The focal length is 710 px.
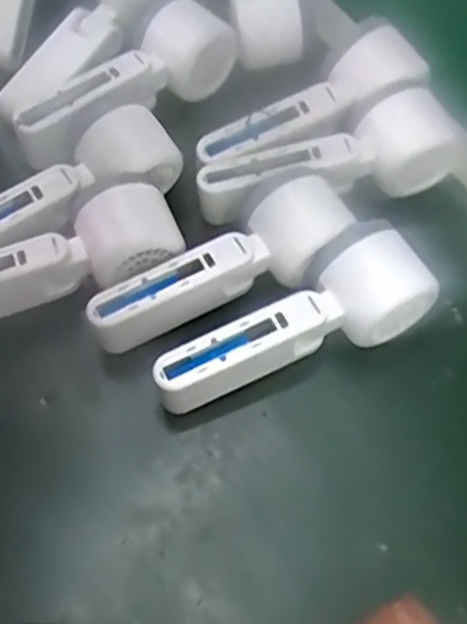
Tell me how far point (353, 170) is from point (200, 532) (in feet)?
0.79

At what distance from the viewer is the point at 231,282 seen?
1.386ft

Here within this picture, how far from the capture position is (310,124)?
0.46m

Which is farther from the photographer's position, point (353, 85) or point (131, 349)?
point (353, 85)

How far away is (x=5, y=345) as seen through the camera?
40.1cm

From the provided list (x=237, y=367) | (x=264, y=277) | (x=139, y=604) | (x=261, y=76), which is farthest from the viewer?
(x=261, y=76)

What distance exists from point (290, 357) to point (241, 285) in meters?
0.06

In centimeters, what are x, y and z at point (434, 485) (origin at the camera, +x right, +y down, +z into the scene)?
(10.9, 9.4, 38.8)

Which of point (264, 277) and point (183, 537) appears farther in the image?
point (264, 277)

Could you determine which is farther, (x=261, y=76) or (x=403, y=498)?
(x=261, y=76)

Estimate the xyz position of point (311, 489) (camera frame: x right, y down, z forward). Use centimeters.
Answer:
(4.1, 9.6, 38.2)

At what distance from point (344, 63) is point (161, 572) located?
0.34 metres

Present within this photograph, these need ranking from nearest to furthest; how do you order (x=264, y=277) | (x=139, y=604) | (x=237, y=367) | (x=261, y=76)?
(x=139, y=604) → (x=237, y=367) → (x=264, y=277) → (x=261, y=76)

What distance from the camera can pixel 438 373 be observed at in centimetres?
42.1

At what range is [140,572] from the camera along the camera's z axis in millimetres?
358

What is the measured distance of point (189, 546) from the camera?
36.6 cm

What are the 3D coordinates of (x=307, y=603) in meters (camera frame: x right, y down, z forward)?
(0.037, 0.147, 0.356)

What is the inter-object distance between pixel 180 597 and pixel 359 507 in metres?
0.10

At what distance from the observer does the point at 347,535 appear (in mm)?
371

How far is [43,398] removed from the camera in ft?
1.29

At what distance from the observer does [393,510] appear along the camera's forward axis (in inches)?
14.92

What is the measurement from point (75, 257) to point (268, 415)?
0.14 metres

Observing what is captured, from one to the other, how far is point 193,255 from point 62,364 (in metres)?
0.10
